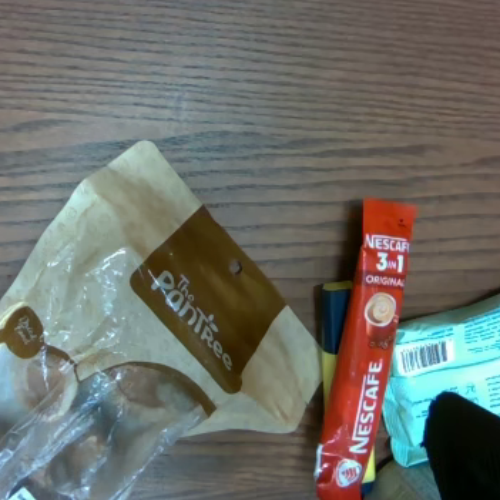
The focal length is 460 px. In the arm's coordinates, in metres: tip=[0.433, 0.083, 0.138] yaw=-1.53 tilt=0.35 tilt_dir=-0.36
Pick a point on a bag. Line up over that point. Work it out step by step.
Bag: pixel (143, 346)
Going straight down, the gripper lands at: (172, 298)
Offset right in the image ≈ -0.014 m
Offset up in the image ≈ -0.023 m
Image right, in the arm's axes = (cos(yaw), sin(yaw)) = (cos(-1.53), sin(-1.53)) = (0.041, -0.999)
Image up, in the arm's axes = (-sin(yaw), cos(yaw)) = (0.999, 0.041)
Move = offset right × image right + offset up × image up = -0.014 × (0.041, -0.999) + (-0.023) × (0.999, 0.041) = (-0.024, 0.013) m
Target = tip + move = (0.433, 0.083) + (-0.024, 0.013) = (0.409, 0.096) m
Length of the move = √((-0.024)² + 0.013²) = 0.027 m
Lined up before the move (within 0.02 m)? 0.027 ≥ 0.02, so no
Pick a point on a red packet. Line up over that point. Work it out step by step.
Red packet: pixel (368, 344)
Going straight down, the gripper lands at: (172, 298)
Offset right in the image ≈ 0.095 m
Offset up in the image ≈ -0.027 m
Image right, in the arm's axes = (cos(yaw), sin(yaw)) = (cos(-1.53), sin(-1.53)) = (0.041, -0.999)
Image up, in the arm's axes = (-sin(yaw), cos(yaw)) = (0.999, 0.041)
Move = offset right × image right + offset up × image up = 0.095 × (0.041, -0.999) + (-0.027) × (0.999, 0.041) = (-0.023, -0.096) m
Target = tip + move = (0.433, 0.083) + (-0.023, -0.096) = (0.410, -0.013) m
Length of the move = √((-0.023)² + (-0.096)²) = 0.099 m
Lined up before the move (within 0.02 m)? 0.099 ≥ 0.02, so no
